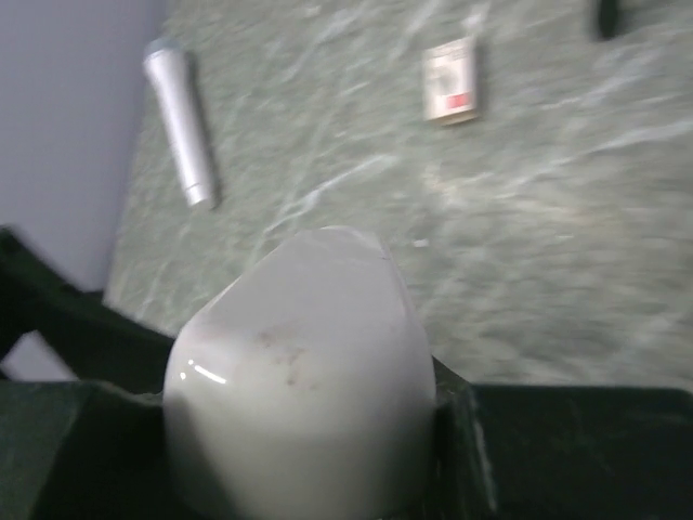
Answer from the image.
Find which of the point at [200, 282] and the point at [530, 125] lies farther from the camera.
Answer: the point at [200, 282]
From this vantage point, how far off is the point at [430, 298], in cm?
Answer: about 30.3 cm
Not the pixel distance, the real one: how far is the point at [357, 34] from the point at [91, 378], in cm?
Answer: about 32.5 cm
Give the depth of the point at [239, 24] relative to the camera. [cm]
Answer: about 47.8 cm
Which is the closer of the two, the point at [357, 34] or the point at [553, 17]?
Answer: the point at [553, 17]
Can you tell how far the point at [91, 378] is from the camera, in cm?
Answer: about 21.9 cm
